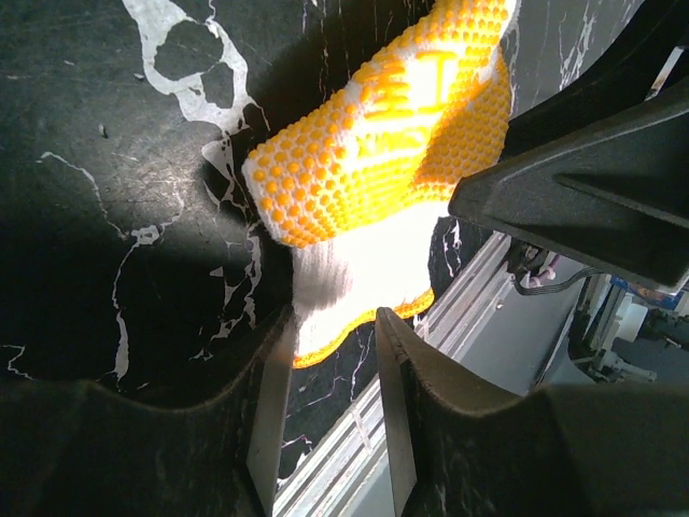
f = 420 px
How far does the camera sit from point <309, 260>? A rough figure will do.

14 cm

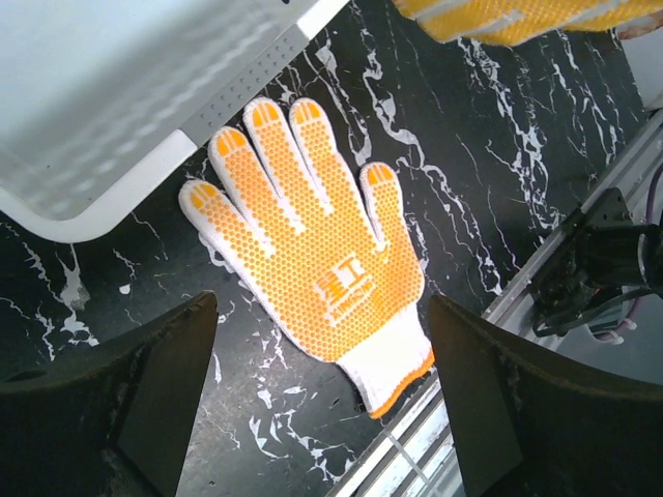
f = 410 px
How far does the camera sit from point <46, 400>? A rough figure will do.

6 cm

